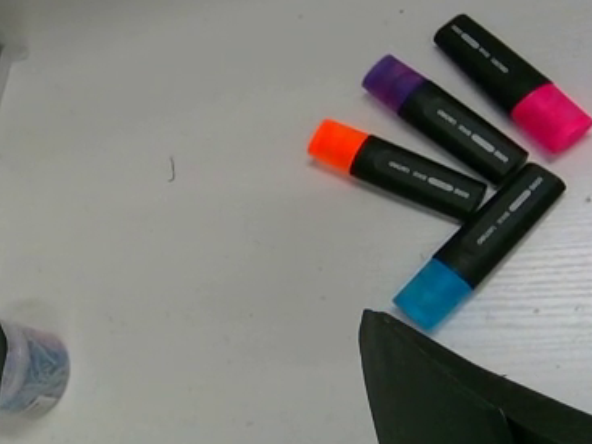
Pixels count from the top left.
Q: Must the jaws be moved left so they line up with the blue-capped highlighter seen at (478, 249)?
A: no
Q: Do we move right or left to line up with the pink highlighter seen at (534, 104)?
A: I'd say right.
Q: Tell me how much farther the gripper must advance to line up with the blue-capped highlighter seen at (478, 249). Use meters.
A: I'd say 0.128 meters.
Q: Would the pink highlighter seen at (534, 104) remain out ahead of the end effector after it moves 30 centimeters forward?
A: no
